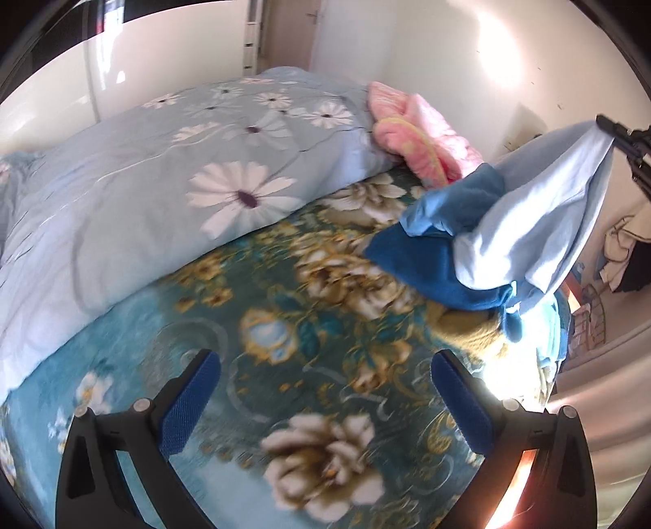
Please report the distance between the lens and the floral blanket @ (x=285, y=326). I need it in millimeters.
344

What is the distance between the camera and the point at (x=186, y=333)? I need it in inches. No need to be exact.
12

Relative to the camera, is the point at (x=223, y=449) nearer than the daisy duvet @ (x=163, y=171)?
yes

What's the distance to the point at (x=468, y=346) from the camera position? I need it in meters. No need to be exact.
0.30

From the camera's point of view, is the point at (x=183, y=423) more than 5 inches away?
no

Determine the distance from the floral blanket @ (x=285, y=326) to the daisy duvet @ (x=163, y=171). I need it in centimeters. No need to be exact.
39

